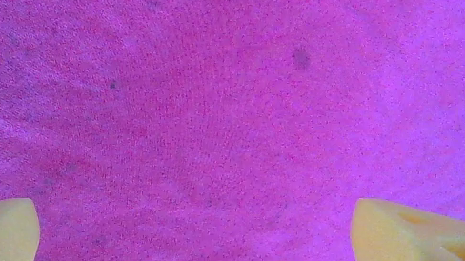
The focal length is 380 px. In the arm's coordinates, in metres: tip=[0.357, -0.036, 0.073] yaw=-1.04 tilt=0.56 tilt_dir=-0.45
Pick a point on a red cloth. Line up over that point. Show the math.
Red cloth: at (193, 50)
Spot straight below the gripper: (124, 151)
Offset right in the picture ≈ 0.030 m
Offset up in the picture ≈ 0.038 m
Picture right, in the arm's axes = (cos(yaw), sin(yaw)) = (cos(-1.04), sin(-1.04)) = (0.506, -0.862)
Picture up, in the arm's axes = (-sin(yaw), cos(yaw)) = (0.862, 0.506)
Move = offset right * picture right + offset up * picture up = 0.030 * (0.506, -0.862) + 0.038 * (0.862, 0.506) = (0.048, -0.007) m
Target = tip + move = (0.357, -0.036) + (0.048, -0.007) = (0.405, -0.043) m
Distance to move = sqrt(0.048^2 + (-0.007)^2) = 0.049 m
Lined up before the move (within 0.02 m)? 0.049 >= 0.02, so no
